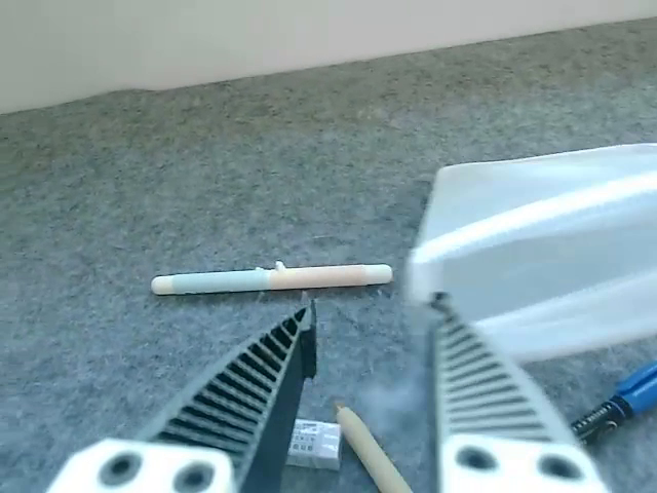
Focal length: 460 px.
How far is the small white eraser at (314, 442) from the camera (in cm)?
19.0
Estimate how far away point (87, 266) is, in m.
0.298
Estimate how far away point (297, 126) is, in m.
0.389
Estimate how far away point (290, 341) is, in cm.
11.9
